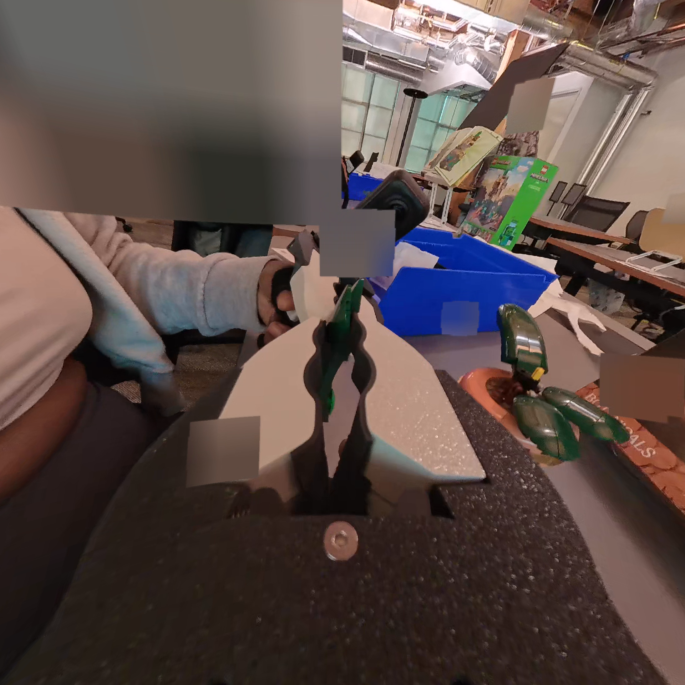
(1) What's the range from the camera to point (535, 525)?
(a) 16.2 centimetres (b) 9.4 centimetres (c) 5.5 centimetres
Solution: c
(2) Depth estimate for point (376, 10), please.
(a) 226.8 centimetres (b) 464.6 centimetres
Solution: b
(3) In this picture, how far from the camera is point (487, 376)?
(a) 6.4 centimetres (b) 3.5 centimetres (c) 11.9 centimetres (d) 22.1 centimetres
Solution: d
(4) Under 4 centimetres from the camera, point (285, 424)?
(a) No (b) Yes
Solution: a
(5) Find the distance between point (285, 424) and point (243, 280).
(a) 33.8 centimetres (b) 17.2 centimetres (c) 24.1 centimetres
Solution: c
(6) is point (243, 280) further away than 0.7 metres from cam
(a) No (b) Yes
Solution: a
